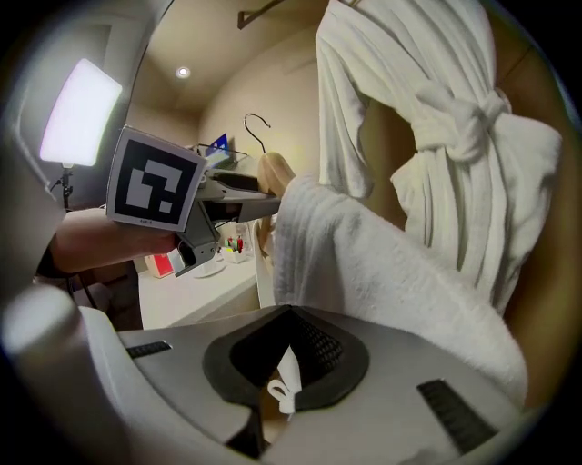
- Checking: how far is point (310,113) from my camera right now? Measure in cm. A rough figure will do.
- I'd say 42 cm.
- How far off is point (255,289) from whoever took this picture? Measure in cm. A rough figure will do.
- Approximately 42 cm.
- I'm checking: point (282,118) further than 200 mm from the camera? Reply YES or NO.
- YES
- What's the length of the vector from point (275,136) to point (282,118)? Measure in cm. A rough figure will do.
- About 8 cm apart.
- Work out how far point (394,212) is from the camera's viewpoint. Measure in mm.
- Close to 368 mm.
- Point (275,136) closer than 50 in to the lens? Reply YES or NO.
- YES
